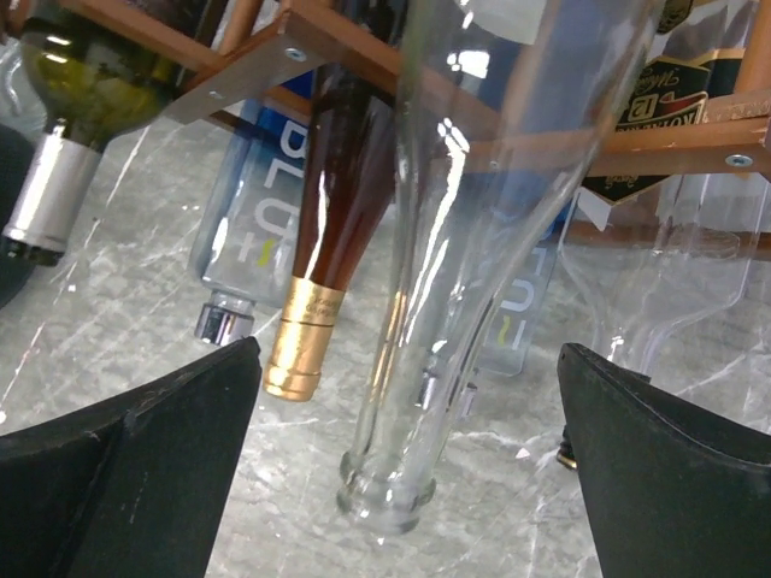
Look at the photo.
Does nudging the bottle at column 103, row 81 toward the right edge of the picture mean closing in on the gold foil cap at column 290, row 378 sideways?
Yes.
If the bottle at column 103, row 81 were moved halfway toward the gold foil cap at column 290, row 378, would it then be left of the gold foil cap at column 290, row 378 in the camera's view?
Yes.
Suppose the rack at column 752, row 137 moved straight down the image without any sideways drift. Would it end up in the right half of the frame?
Yes.
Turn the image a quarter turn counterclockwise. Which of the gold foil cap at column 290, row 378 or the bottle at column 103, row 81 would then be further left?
The bottle.
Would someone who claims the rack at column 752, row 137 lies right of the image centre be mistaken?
No.
